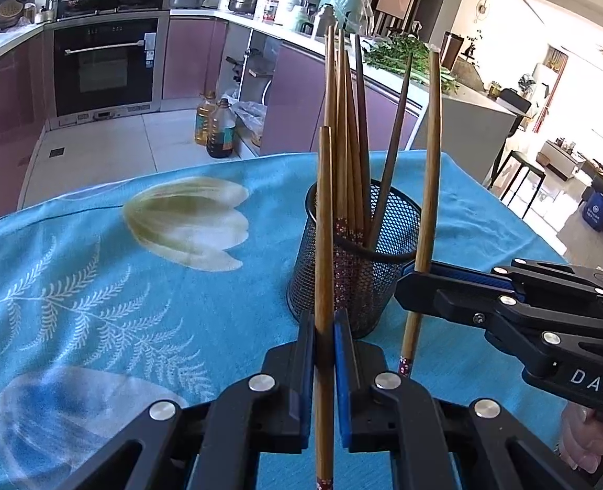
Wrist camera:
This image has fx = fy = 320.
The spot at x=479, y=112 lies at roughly 0.829 m from the camera.
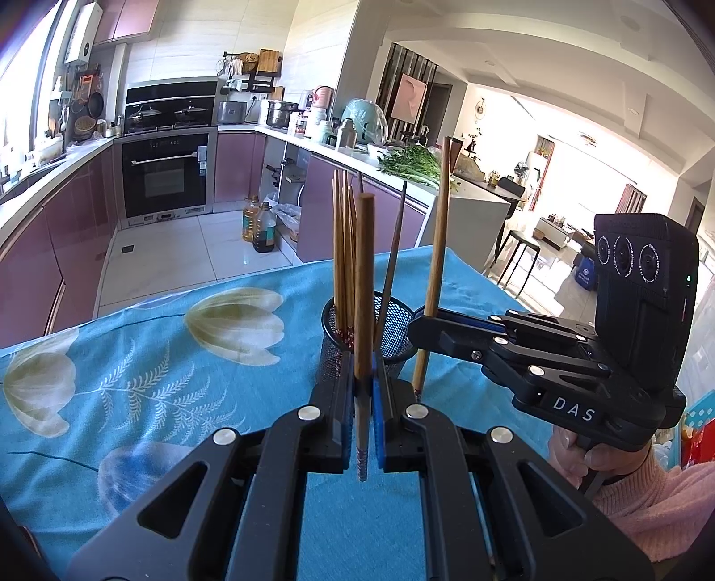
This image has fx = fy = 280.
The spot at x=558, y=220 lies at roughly 3.898 m from the camera.
